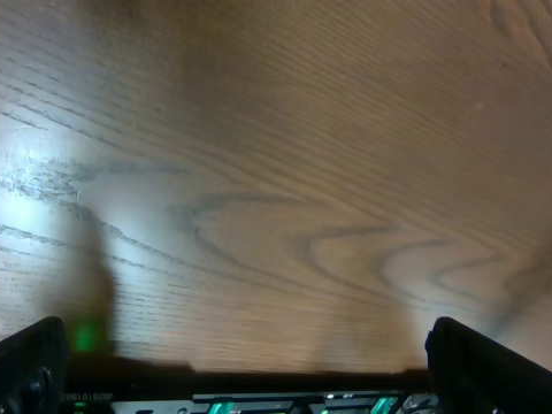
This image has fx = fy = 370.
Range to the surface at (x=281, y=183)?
11.5 inches
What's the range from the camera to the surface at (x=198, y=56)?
8.8 inches
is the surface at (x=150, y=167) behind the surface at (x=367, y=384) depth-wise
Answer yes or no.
no
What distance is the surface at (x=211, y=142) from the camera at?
10.0 inches
